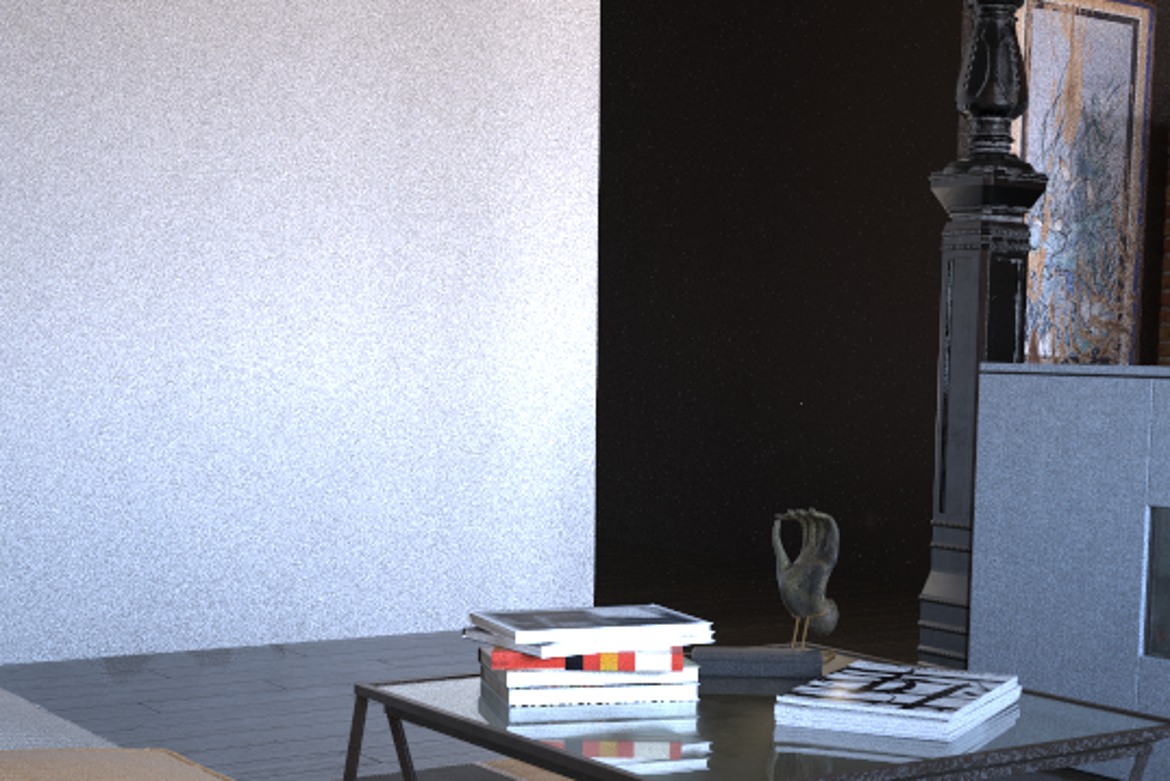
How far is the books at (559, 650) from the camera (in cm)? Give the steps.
Opposite edges: (469, 628), (700, 645)
True size ≈ 30.3 cm
Size in the image = √((700 - 469)² + (645 - 628)²) = 232 px
Focal length ≈ 1930 px
Distance from the camera = focal length · true size / size in the image = 1930 · 30.3 / 232 = 252.1 cm
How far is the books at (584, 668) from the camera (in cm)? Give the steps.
Opposite edges: (480, 665), (698, 665)
True size ≈ 28.5 cm
Size in the image = 698 - 480 = 218 px
Distance from the camera = focal length · true size / size in the image = 1930 · 28.5 / 218 = 252.3 cm
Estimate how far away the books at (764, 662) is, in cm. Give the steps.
Opposite edges: (688, 657), (824, 661)
True size ≈ 19.0 cm
Size in the image = √((824 - 688)² + (661 - 657)²) = 136 px
Distance from the camera = focal length · true size / size in the image = 1930 · 19.0 / 136 = 269.6 cm
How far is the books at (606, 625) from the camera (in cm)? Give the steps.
Opposite edges: (485, 632), (709, 621)
True size ≈ 29.2 cm
Size in the image = √((709 - 485)² + (632 - 621)²) = 224 px
Distance from the camera = focal length · true size / size in the image = 1930 · 29.2 / 224 = 251.6 cm
